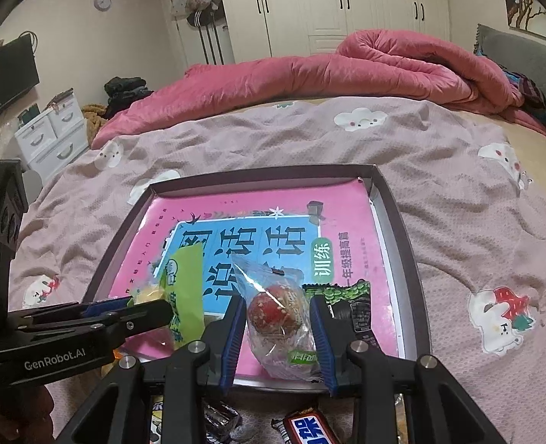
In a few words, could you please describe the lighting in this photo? Bright and fairly even
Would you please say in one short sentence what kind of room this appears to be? It appears to be a bedroom.
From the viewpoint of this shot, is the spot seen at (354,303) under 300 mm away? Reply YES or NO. YES
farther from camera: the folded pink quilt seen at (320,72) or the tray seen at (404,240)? I think the folded pink quilt.
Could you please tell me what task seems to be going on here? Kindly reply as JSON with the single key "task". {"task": "handling packaged items in and around a tray"}
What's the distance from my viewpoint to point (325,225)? That's 232 mm.
